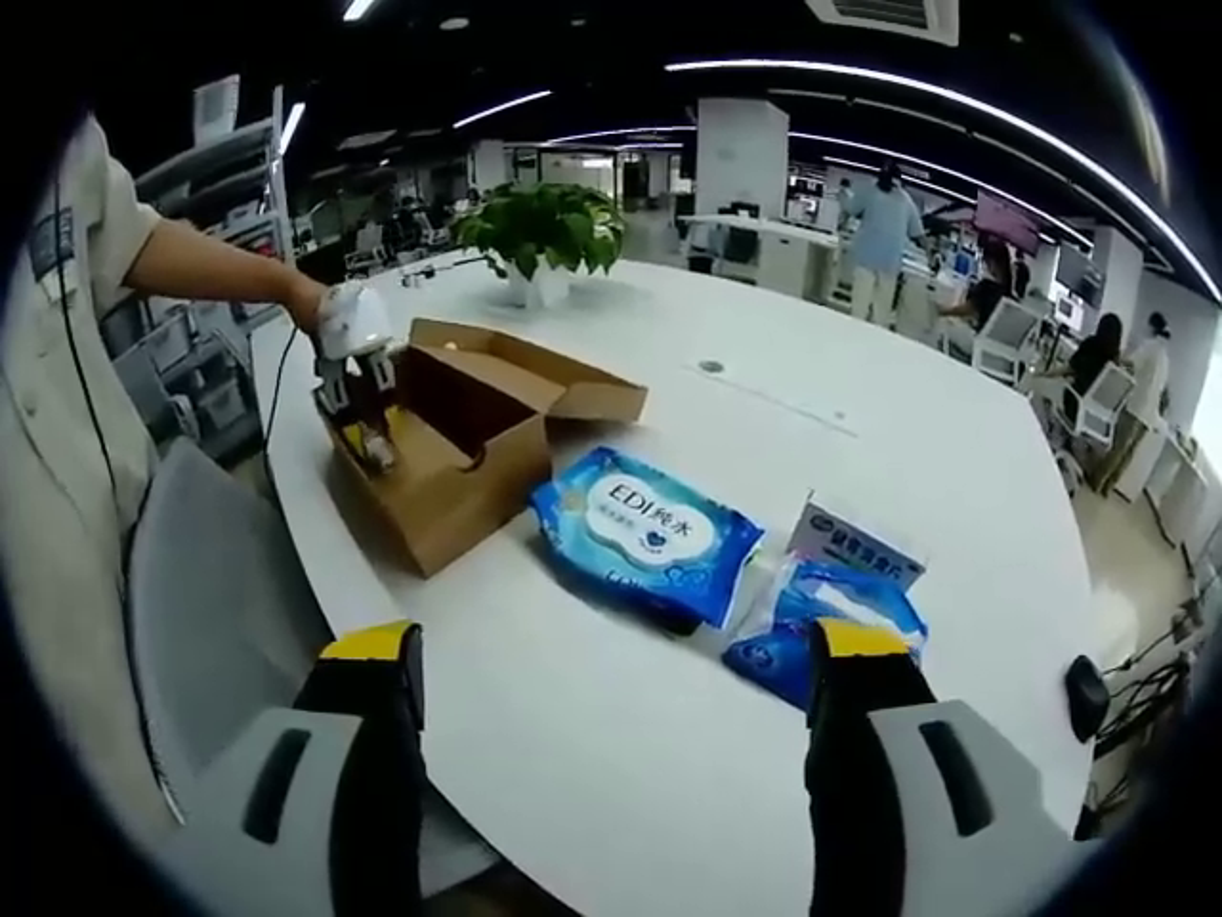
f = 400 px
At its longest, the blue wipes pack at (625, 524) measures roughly 172 millimetres.
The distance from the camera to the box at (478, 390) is 405 millimetres.
